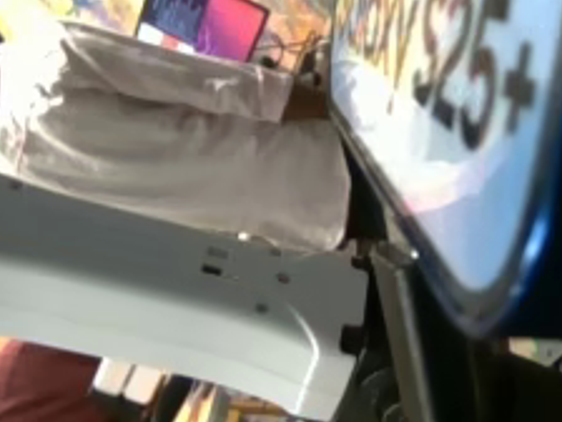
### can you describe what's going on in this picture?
it's a blurry, tilted view of a cluttered space, with a wrinkled grey covering lying above a smooth pale grey panel. a shiny, light-coloured surface with dark printed characters fills the upper right, very close to the camera. there's a bright screen-like thing at the top and a dark red patch in the bottom left.

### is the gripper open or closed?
can't tell from this view

### I want to know how far point (26, 295) is from the camera. (in centimetres)
approx. 35.3cm

### is the camera less than 80cm away from point (272, 305)
Answer yes or no.
yes

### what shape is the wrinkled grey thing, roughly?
roughly rectangular

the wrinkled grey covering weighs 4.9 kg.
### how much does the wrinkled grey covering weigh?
it weighs 4.9 kg.

### what depth is the point at (505, 21) at
(in centimetres)
approx. 4.4cm

